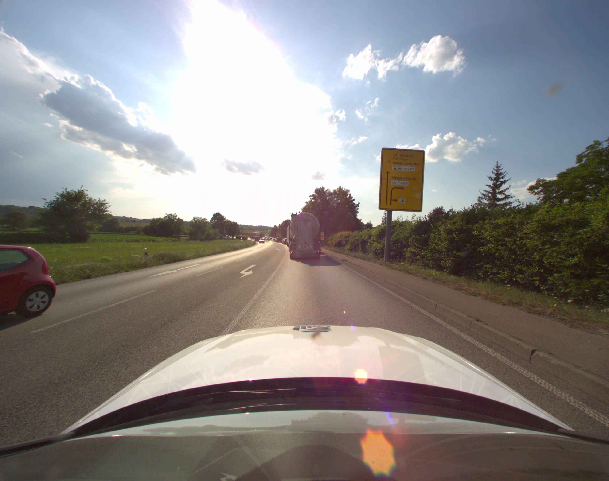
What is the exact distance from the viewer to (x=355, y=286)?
24.5ft

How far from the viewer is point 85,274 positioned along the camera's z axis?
573 centimetres

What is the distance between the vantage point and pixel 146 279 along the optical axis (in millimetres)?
8911

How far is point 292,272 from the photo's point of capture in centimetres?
1048

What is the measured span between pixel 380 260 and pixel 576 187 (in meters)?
28.8

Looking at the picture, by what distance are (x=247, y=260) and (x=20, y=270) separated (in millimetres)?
12523

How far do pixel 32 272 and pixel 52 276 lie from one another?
0.41 metres

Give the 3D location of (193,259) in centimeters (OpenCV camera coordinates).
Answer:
(-911, 158, 1808)

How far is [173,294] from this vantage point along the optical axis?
6.30 m

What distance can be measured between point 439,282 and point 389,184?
7321mm

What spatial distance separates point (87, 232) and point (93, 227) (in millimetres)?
1679

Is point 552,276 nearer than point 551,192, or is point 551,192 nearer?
point 552,276

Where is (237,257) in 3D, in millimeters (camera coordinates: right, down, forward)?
(-6249, 1560, 19922)

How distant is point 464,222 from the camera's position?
8428 mm

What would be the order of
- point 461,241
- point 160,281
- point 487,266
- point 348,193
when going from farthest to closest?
point 348,193, point 160,281, point 461,241, point 487,266

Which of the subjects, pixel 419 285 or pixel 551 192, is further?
pixel 551 192

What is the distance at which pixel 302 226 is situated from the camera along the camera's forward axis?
18363 mm

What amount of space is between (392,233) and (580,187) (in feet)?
87.7

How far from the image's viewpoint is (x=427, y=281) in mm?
7352

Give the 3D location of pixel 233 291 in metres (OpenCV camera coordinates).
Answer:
(-2.26, 1.54, 6.83)

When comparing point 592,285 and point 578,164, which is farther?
point 578,164

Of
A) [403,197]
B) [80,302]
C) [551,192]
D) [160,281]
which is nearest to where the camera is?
[80,302]

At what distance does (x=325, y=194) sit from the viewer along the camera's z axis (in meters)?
48.9
